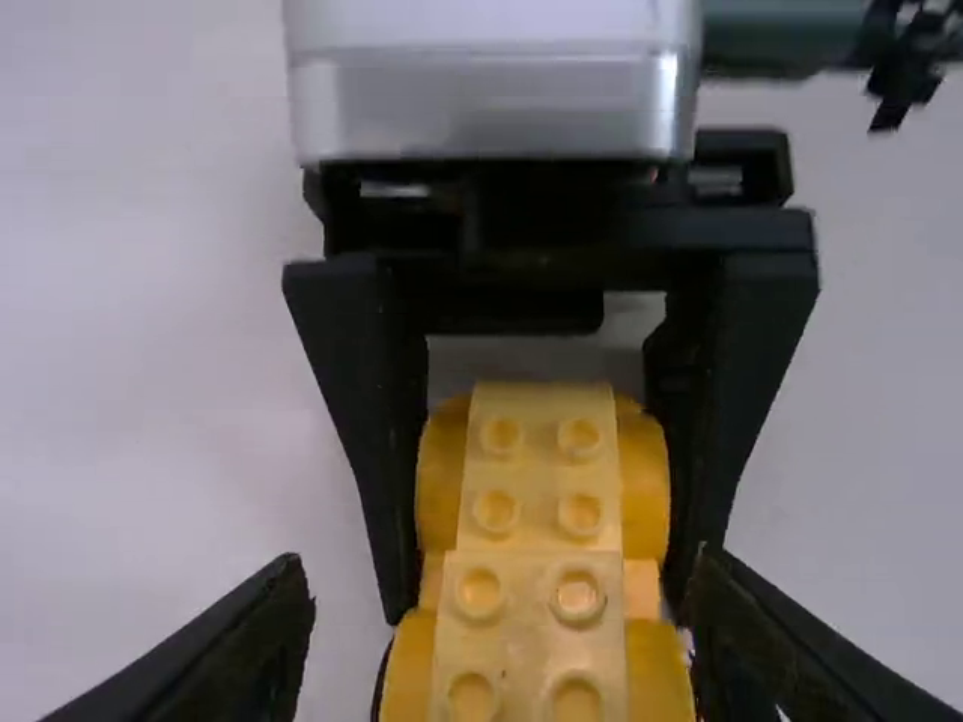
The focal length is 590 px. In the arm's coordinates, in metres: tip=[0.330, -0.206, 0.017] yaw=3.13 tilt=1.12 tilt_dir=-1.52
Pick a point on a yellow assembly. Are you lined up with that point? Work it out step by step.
Yellow assembly: at (540, 467)
Going straight down, the gripper lands at: (505, 601)
Gap right in the image ≈ 0.008 m
Gap up in the image ≈ 0.027 m
Image right, in the arm's axes = (cos(yaw), sin(yaw)) = (cos(3.13), sin(3.13)) = (-1.000, 0.012)
Image up, in the arm's axes = (-sin(yaw), cos(yaw)) = (-0.012, -1.000)
Move = gap right × image right + gap up × image up = 0.008 × (-1.000, 0.012) + 0.027 × (-0.012, -1.000) = (-0.008, -0.027) m
Goal = tip + move = (0.330, -0.206) + (-0.008, -0.027) = (0.322, -0.233) m
Length of the move = √((-0.008)² + (-0.027)²) = 0.028 m
Lined up (within 0.02 m)? 0.028 ≥ 0.02, so no
